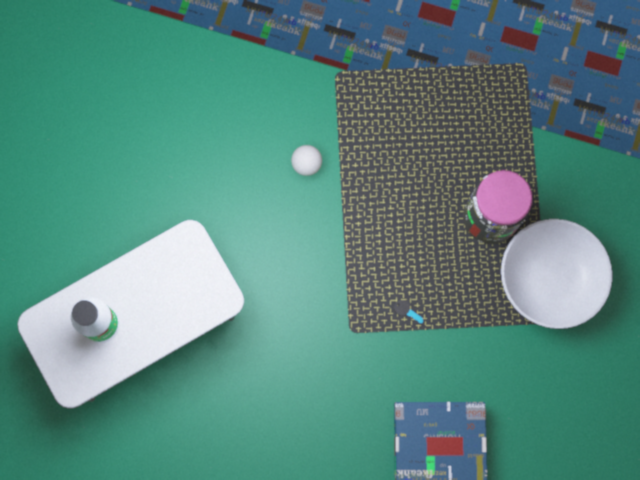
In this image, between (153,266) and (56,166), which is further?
(56,166)

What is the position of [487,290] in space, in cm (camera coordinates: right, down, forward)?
(23.3, 7.0, 158.5)

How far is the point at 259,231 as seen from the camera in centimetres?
160.1

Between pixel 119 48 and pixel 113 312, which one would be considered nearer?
pixel 113 312

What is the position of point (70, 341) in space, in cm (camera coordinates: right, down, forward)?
(-32.2, 13.1, 147.1)

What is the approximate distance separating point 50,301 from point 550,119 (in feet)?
4.12

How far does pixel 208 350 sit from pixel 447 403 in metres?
0.33

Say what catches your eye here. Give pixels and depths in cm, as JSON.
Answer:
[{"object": "jar", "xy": [497, 207], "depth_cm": 147.6}, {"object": "ball", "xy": [306, 160], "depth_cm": 157.8}]

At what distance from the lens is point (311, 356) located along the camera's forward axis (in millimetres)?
1566

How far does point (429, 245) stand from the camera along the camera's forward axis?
5.239 ft

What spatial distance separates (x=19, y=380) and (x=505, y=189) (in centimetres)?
70.5

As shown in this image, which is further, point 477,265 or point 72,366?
point 477,265

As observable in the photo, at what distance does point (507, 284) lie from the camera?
5.120 feet

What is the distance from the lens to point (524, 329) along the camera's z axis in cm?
157.6

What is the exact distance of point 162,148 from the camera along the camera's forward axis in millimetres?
1624

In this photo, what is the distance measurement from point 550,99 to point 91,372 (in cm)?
128.1

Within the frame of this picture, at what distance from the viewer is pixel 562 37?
94.51 inches

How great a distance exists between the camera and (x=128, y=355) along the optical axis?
1.47 metres
